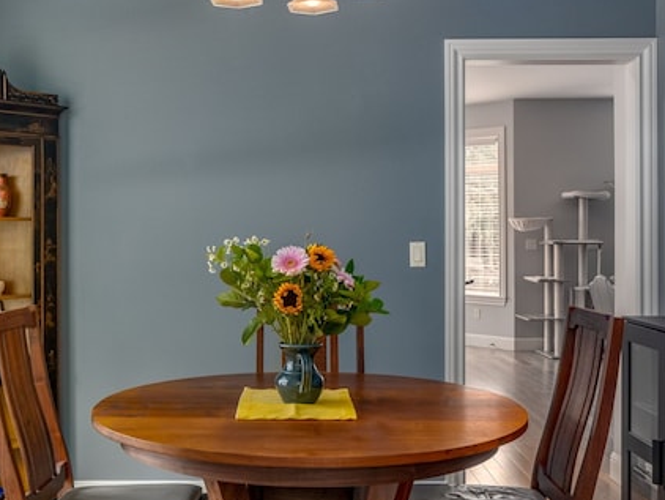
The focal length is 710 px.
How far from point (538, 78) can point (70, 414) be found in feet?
16.5

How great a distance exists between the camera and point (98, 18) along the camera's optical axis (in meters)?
3.20

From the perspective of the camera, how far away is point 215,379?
230 centimetres

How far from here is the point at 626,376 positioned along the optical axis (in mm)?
2624

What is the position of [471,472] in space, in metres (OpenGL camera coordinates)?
(0.70, -1.12, -3.66)

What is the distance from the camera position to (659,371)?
7.85 feet

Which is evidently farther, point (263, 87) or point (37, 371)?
point (263, 87)

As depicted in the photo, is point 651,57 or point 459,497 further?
point 651,57

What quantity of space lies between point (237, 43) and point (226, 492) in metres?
2.19

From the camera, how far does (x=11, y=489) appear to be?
1705 millimetres

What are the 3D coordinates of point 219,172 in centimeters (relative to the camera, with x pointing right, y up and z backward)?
(-52, 36, -324)

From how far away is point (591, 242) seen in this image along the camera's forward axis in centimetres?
708

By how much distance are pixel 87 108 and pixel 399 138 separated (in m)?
1.44

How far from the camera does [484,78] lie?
21.4 ft

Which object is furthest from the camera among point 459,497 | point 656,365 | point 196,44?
point 196,44

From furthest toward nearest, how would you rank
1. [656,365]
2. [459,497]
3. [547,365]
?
[547,365], [656,365], [459,497]

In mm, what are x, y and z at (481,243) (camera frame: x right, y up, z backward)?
(1627, 71, -7918)

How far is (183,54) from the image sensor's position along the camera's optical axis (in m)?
3.23

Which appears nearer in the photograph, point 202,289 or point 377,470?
point 377,470

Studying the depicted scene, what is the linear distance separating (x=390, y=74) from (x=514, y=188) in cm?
463

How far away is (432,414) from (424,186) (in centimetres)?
162

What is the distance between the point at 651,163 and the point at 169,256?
225 cm

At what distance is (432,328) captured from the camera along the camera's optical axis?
3.30 metres
